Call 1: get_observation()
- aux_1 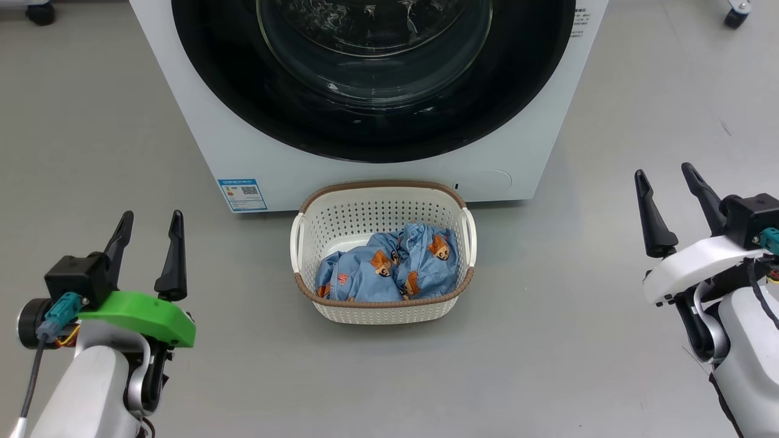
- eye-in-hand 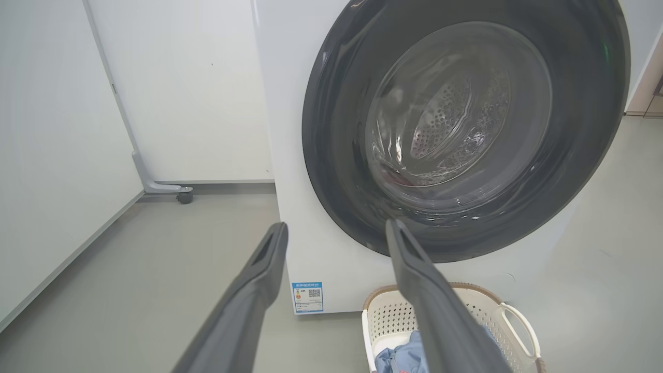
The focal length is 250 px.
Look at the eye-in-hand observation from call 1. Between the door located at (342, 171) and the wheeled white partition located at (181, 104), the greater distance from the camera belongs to the wheeled white partition.
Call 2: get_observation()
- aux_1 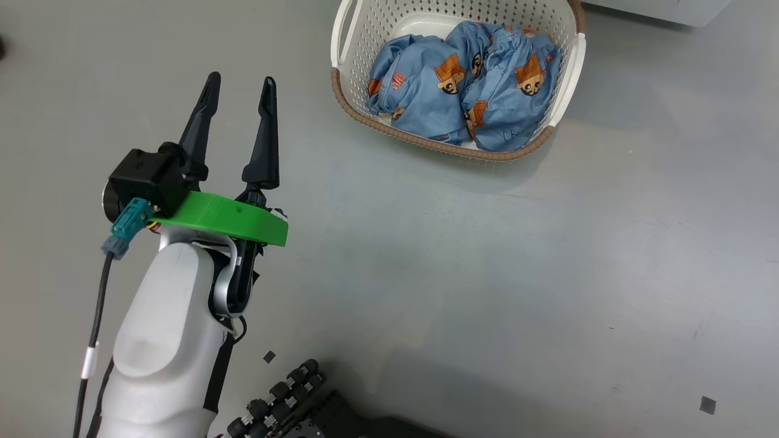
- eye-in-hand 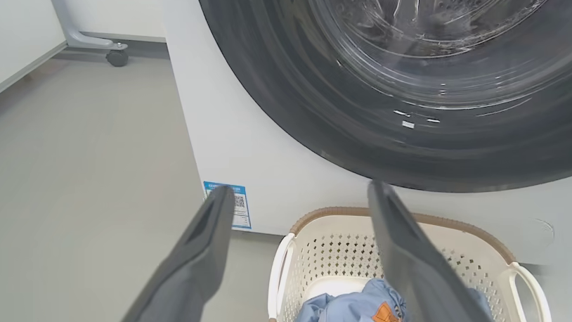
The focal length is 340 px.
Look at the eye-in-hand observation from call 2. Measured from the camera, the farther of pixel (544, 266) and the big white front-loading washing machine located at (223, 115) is pixel (544, 266).
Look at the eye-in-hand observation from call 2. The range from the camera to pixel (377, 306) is 17.2 in.
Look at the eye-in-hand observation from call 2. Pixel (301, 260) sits 18.5 in from the camera.
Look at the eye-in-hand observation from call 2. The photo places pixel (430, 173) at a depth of 15.5 in.
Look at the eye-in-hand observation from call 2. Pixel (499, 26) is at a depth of 14.1 in.
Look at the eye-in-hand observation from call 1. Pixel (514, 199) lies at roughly 17.2 in from the camera.
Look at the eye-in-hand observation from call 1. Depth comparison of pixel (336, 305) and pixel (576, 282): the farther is pixel (576, 282).
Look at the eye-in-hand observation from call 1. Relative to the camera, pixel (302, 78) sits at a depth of 13.1 in.
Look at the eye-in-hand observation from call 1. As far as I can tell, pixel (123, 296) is 25.2 in from the camera.
